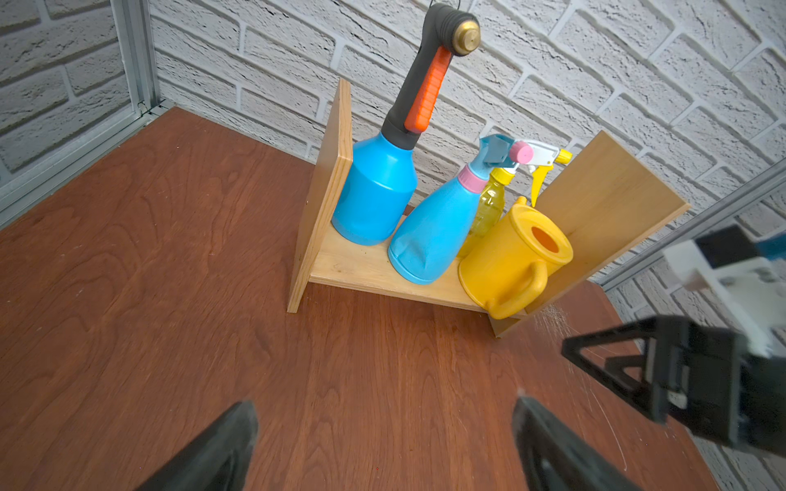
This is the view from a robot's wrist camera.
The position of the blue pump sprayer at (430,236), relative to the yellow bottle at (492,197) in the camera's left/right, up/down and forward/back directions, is 9.4 cm to the left, 5.4 cm down and 5.2 cm back.
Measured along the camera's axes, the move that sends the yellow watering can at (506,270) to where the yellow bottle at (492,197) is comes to 0.8 cm to the left, 9.3 cm up and 2.4 cm forward.
